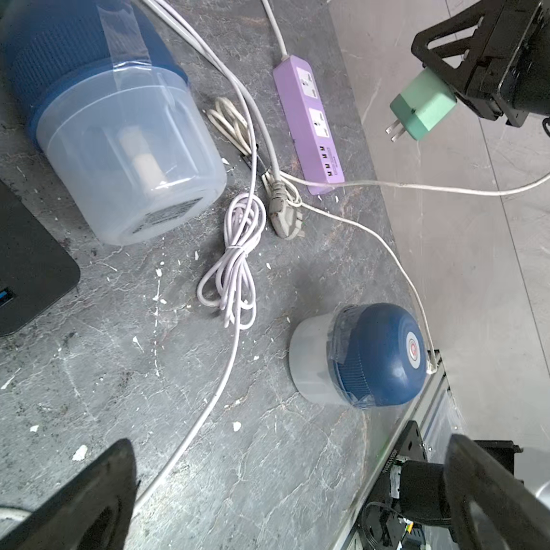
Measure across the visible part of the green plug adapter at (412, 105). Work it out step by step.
True size ≈ 4.1 cm
Edge pixels: (400, 93), (433, 127)
Size in pixels = sqrt((433 - 400)^2 + (127 - 93)^2) = 47 px
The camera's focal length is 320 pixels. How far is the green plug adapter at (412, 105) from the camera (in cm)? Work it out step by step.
Distance from the camera = focal length * true size / size in pixels = 320 * 4.1 / 47 = 27.9 cm
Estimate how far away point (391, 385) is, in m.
0.262
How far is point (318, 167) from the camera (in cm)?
40.6
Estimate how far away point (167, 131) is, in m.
0.162
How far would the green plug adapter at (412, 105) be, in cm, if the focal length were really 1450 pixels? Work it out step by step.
Distance from the camera = focal length * true size / size in pixels = 1450 * 4.1 / 47 = 126.5 cm
